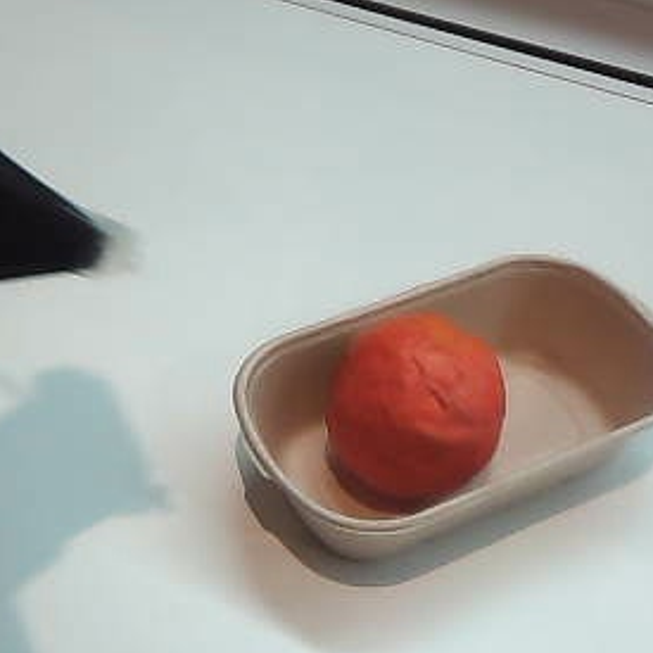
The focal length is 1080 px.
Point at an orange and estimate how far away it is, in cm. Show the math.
Pixel: (416, 395)
Opposite edges: (328, 407), (504, 407)
Apparent size = 504 - 328 = 176 px
True size: about 7.2 cm
Depth = focal length * true size / apparent size = 1080 * 7.2 / 176 = 44.2 cm
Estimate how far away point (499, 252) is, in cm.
57.4
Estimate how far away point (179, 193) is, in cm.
61.2
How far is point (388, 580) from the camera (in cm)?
44.4
